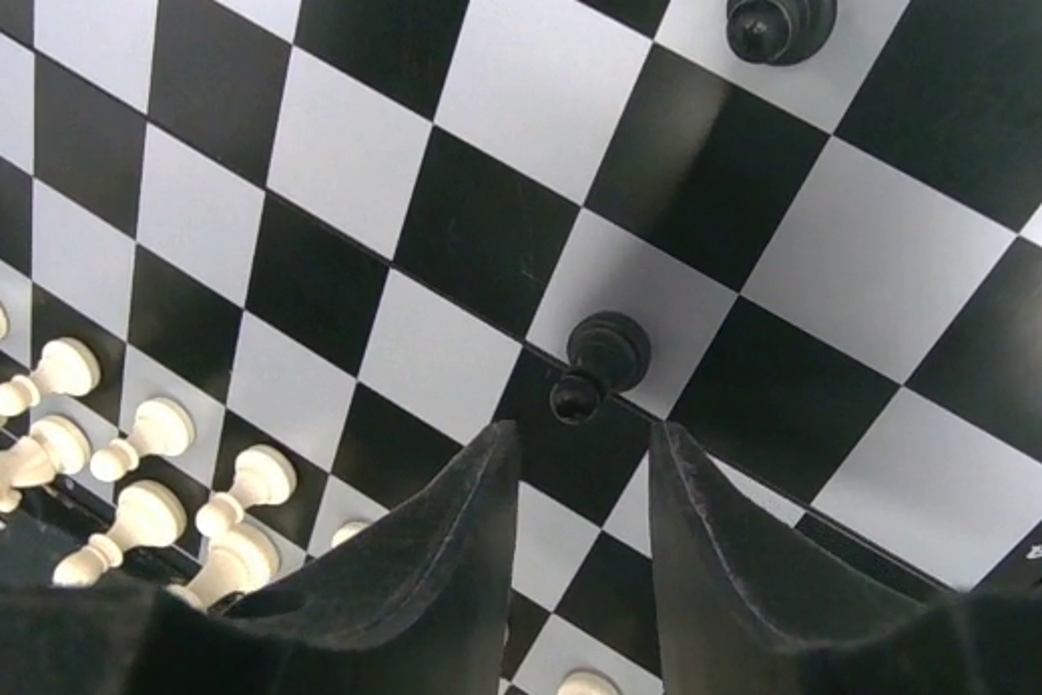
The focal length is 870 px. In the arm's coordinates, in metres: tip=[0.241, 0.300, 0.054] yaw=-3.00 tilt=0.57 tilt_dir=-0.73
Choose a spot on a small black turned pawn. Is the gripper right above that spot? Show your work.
Small black turned pawn: at (611, 340)
Spot straight below the gripper: (617, 398)
Offset right in the picture ≈ 0.000 m
Offset up in the picture ≈ 0.012 m
Picture right, in the arm's axes = (cos(yaw), sin(yaw)) = (cos(-3.00), sin(-3.00)) = (-0.990, -0.141)
Picture up, in the arm's axes = (-sin(yaw), cos(yaw)) = (0.141, -0.990)
Move = offset right × picture right + offset up × picture up = 0.000 × (-0.990, -0.141) + 0.012 × (0.141, -0.990) = (0.002, -0.012) m
New position = tip + move = (0.241, 0.300) + (0.002, -0.012) = (0.243, 0.288) m
Distance to move = √(0.002² + (-0.012)²) = 0.012 m
Lined up (within 0.02 m)? 0.012 < 0.02, so yes
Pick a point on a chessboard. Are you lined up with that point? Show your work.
Chessboard: at (338, 127)
Spot straight below the gripper: (617, 398)
Offset right in the picture ≈ -0.058 m
Offset up in the picture ≈ 0.045 m
Picture right, in the arm's axes = (cos(yaw), sin(yaw)) = (cos(-3.00), sin(-3.00)) = (-0.990, -0.141)
Picture up, in the arm's axes = (-sin(yaw), cos(yaw)) = (0.141, -0.990)
Move = offset right × picture right + offset up × picture up = -0.058 × (-0.990, -0.141) + 0.045 × (0.141, -0.990) = (0.064, -0.036) m
New position = tip + move = (0.241, 0.300) + (0.064, -0.036) = (0.305, 0.264) m
Distance to move = √(0.064² + (-0.036)²) = 0.073 m
Lined up (within 0.02 m)? 0.073 ≥ 0.02, so no
